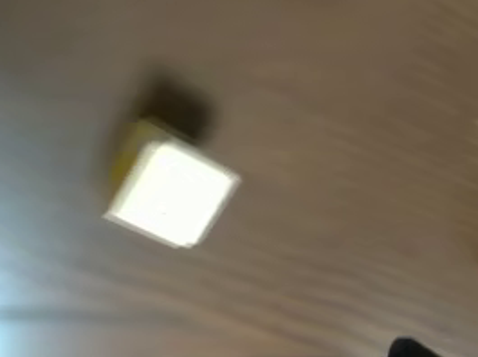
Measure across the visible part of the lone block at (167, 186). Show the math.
Real size ≈ 4.3 cm
Edges: (112, 159), (218, 212)
Size in the image = sqrt((218 - 112)^2 + (212 - 159)^2) = 119 px
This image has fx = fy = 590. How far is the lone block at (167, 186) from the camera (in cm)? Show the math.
Depth = focal length * real size / size in the image = 590 * 4.3 / 119 = 21.3 cm
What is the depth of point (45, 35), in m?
0.20
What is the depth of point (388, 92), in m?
0.24
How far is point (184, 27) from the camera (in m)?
0.21
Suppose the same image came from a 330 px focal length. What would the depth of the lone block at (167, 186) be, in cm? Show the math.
Depth = focal length * real size / size in the image = 330 * 4.3 / 119 = 11.9 cm
